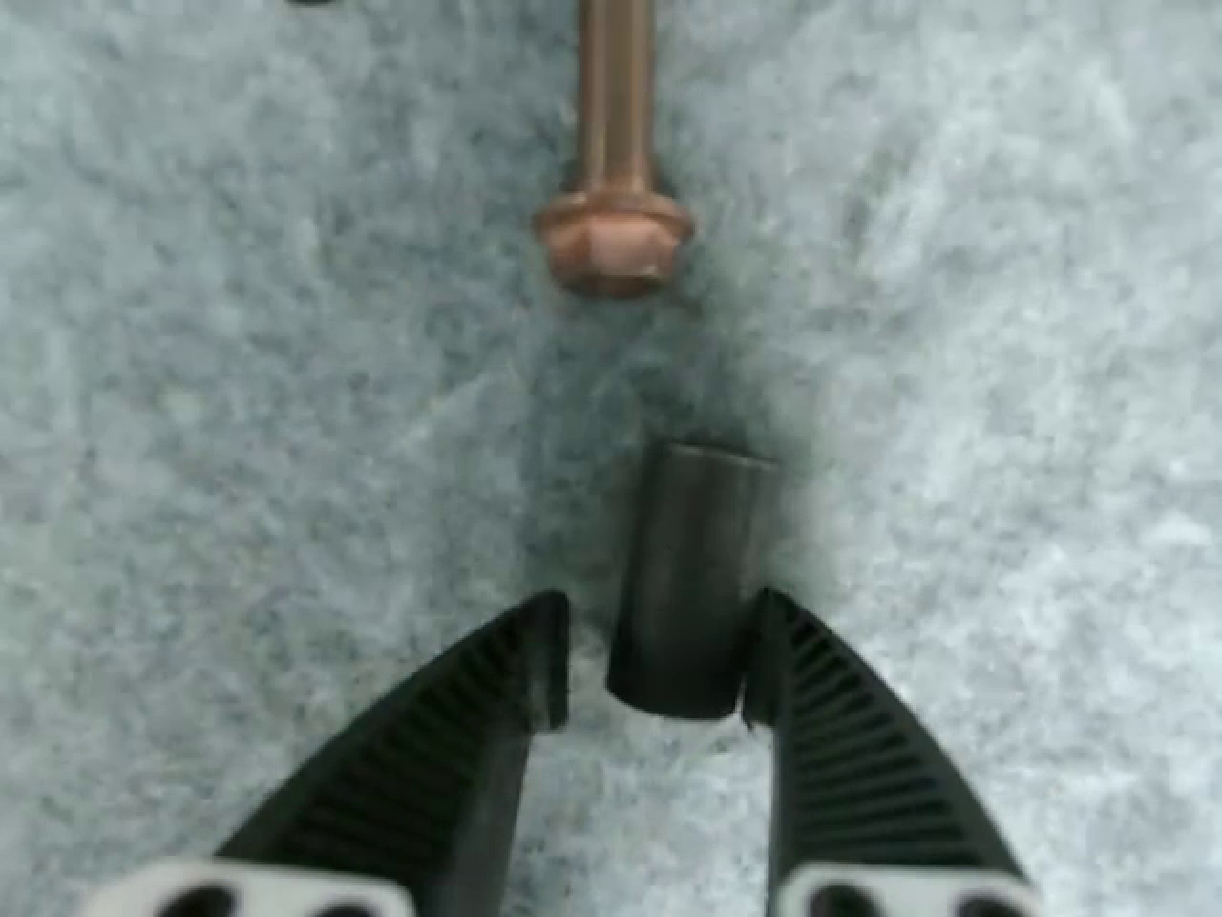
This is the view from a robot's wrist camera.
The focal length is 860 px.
Report the longest visible dimension of the short dark metal sleeve. Report lengths in centimetres. No need to be exact. Return JSON. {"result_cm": 3}
What's the straight distance from the bolt @ (613, 234) over to the short dark metal sleeve @ (684, 629)? Report lengths in centimetres. No need to be exact. Return JSON. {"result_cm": 5}
